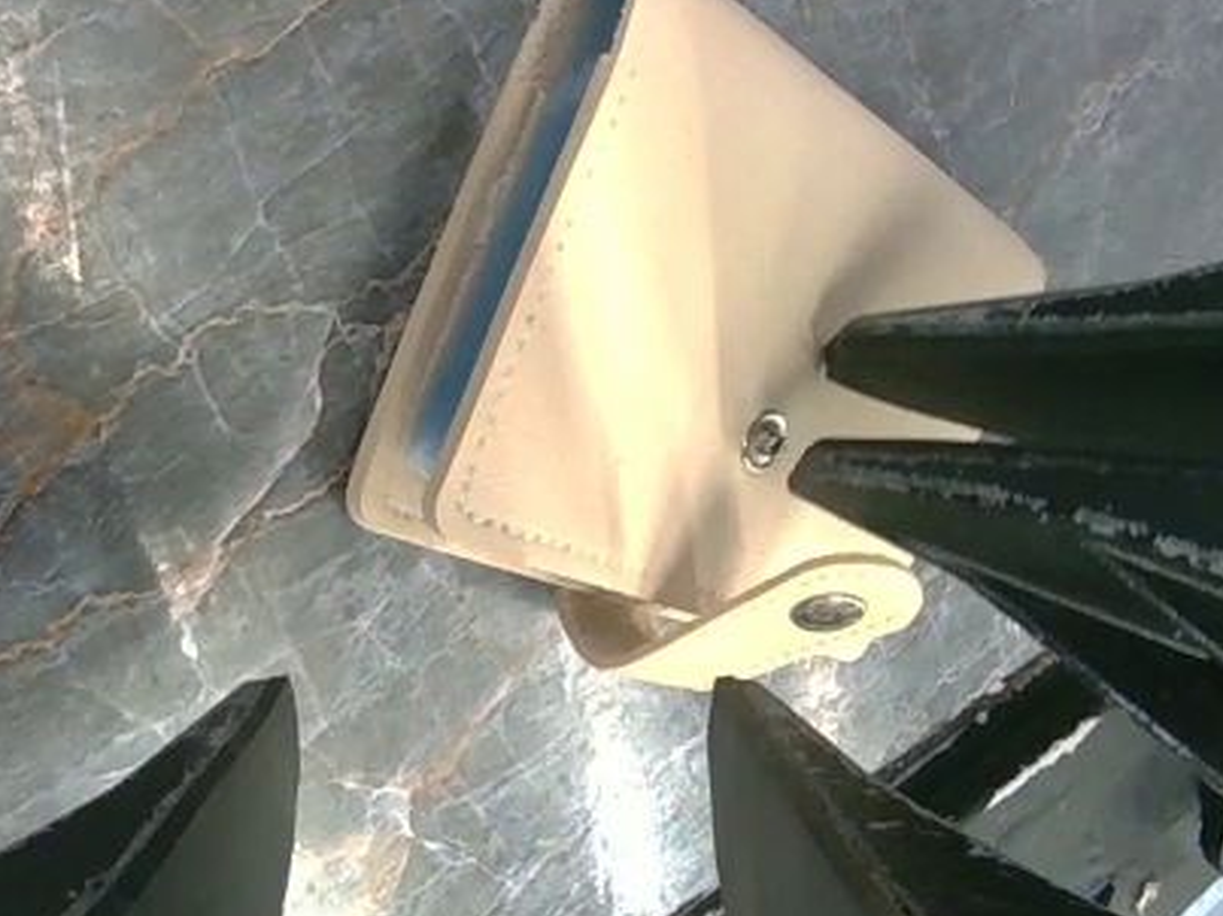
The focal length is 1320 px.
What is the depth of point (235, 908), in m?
0.111
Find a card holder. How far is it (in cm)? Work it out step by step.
Position in the image: (699, 210)
Edge pixels: (585, 657), (819, 74)
Apparent size = sqrt((819 - 585)^2 + (657 - 74)^2) = 628 px
Actual size ≈ 8.2 cm
Depth = focal length * actual size / apparent size = 1320 * 8.2 / 628 = 17.2 cm
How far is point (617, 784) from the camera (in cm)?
22.1
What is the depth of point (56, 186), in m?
0.133
